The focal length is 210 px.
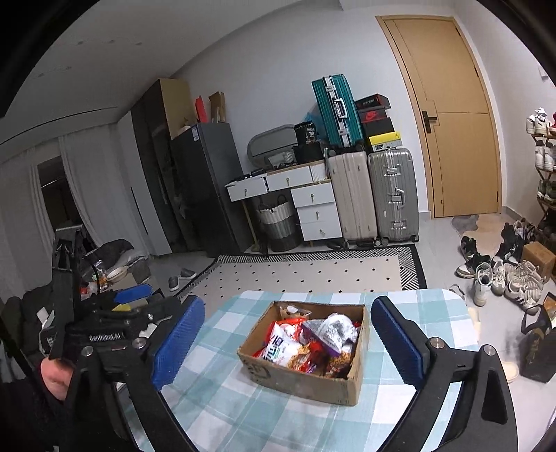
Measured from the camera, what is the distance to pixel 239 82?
2.126m

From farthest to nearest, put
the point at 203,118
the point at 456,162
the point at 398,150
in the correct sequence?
the point at 203,118, the point at 456,162, the point at 398,150

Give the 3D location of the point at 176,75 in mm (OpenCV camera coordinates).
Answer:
(-1804, -2659, 2287)

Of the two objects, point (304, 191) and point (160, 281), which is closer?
point (304, 191)

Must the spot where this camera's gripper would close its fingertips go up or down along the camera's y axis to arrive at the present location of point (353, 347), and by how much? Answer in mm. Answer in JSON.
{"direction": "down", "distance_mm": 149}

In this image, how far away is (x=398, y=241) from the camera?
179.2 centimetres

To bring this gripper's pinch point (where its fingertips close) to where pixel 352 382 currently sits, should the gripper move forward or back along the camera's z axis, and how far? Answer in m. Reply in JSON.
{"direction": "forward", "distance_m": 0.120}

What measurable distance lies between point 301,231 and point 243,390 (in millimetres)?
1851

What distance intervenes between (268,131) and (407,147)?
5.145 ft

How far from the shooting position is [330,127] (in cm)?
165.3

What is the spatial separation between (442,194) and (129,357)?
2703 millimetres

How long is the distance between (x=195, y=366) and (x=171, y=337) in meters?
0.511

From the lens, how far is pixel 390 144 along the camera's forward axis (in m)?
1.566

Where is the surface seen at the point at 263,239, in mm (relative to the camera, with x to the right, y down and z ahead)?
(-289, -18, 2507)

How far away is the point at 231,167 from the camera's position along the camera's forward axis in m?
2.441

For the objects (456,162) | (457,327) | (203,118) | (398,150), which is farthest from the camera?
(203,118)

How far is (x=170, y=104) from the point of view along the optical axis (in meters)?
2.146

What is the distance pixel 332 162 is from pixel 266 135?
1006 millimetres

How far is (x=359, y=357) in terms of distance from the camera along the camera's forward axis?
289 mm

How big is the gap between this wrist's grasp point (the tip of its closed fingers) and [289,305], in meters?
0.352

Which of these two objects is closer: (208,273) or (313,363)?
(313,363)

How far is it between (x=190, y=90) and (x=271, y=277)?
2937mm

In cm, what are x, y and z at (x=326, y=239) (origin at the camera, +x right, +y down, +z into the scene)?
(39.7, -1.2, 218.5)

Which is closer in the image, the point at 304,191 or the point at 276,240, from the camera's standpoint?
the point at 304,191

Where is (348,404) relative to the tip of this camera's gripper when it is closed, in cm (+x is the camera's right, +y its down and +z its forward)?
(10.5, 25.1, 15.3)

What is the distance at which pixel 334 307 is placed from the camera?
0.417 metres

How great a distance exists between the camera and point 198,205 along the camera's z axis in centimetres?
246.4
